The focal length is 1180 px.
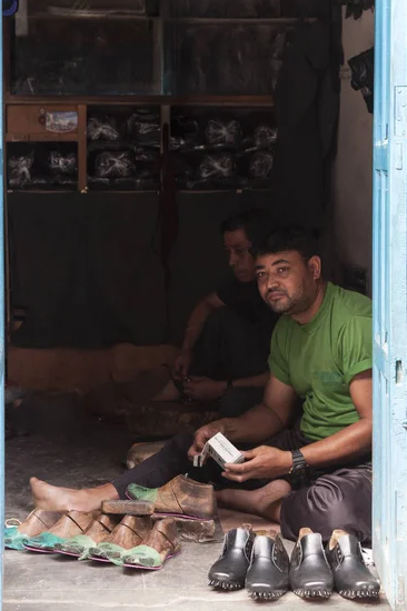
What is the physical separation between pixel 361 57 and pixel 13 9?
246 cm

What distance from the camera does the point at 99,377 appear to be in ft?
24.8

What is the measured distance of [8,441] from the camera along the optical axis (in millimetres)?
6150

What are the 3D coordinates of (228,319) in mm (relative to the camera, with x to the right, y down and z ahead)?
(141, 78, 6637)

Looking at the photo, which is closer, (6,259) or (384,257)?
(384,257)

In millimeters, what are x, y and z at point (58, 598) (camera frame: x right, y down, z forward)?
(-481, 970, 3890)

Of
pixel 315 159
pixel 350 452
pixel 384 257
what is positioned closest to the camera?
pixel 384 257

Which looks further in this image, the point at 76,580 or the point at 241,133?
the point at 241,133

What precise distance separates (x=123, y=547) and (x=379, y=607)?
1007 mm

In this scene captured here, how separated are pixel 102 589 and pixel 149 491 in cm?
78

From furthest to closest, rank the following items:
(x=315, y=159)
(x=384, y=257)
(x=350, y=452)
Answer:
(x=315, y=159) → (x=350, y=452) → (x=384, y=257)

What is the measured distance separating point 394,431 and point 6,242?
459cm

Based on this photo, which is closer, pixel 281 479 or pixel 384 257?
pixel 384 257

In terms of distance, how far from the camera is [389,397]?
3676 millimetres

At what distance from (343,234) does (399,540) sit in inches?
145

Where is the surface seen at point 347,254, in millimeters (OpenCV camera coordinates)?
(864, -303, 7059)

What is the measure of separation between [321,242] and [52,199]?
1.79 meters

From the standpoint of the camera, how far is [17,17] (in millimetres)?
7563

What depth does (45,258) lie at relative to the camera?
25.6 ft

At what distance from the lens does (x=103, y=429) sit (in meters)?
6.47

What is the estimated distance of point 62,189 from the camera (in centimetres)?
777

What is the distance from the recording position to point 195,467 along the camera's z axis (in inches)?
198

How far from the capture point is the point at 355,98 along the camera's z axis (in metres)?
6.75
